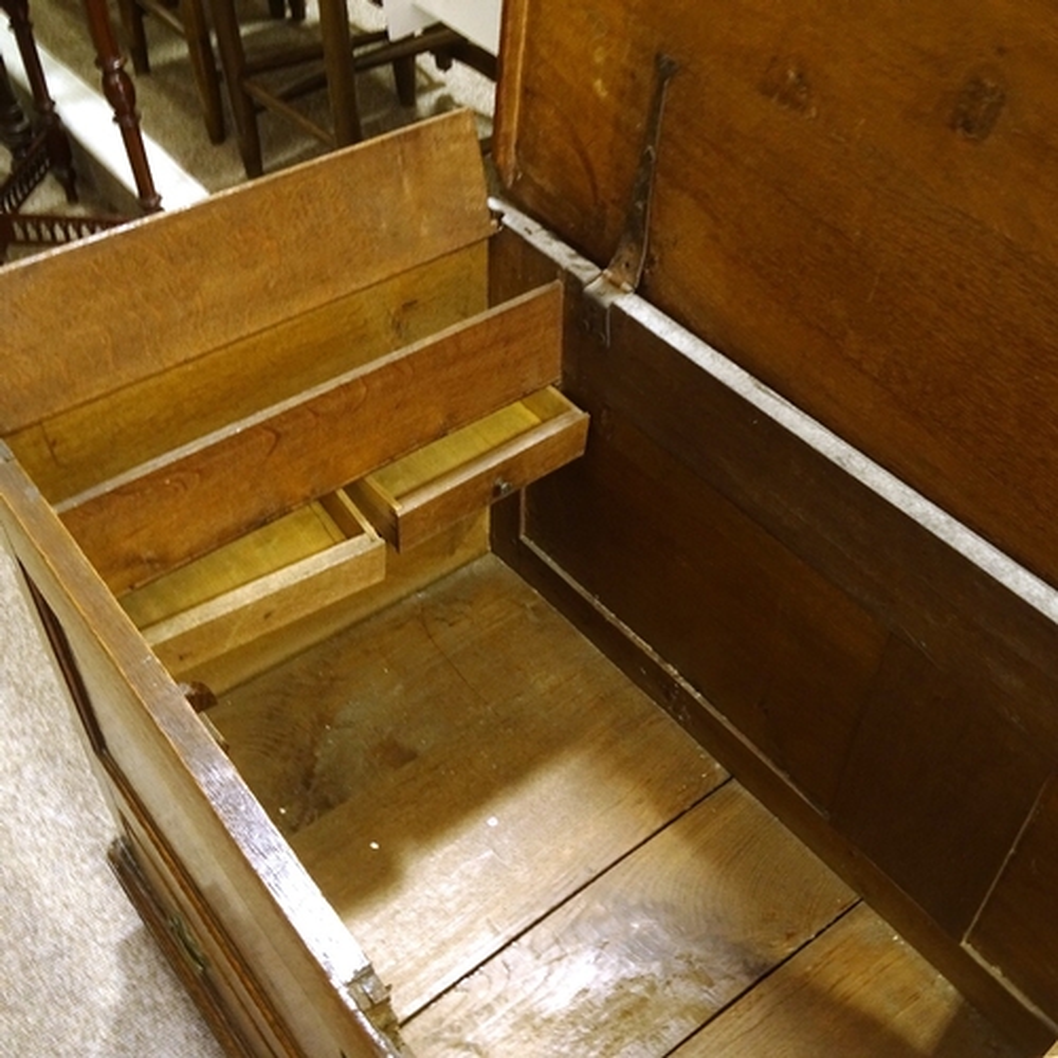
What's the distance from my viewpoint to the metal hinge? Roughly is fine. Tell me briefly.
The depth is 5 feet.
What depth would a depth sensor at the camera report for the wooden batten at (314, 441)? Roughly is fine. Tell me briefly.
Looks like 5 feet.
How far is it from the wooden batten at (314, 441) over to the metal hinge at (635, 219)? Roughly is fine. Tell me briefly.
1 foot or so.
